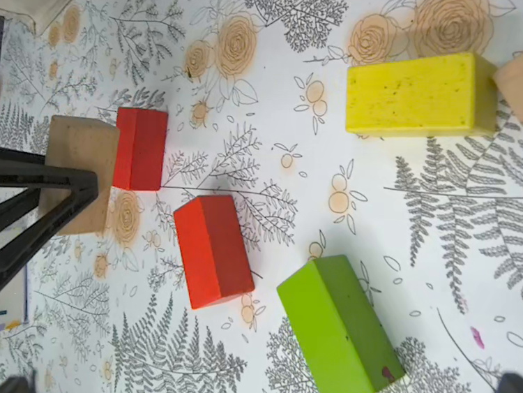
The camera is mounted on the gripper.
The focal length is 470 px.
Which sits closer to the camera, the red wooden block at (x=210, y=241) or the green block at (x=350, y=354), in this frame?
green block
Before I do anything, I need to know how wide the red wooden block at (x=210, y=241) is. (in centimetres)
4.0
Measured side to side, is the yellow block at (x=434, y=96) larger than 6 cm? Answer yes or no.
no
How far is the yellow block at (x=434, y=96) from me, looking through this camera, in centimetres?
19.6
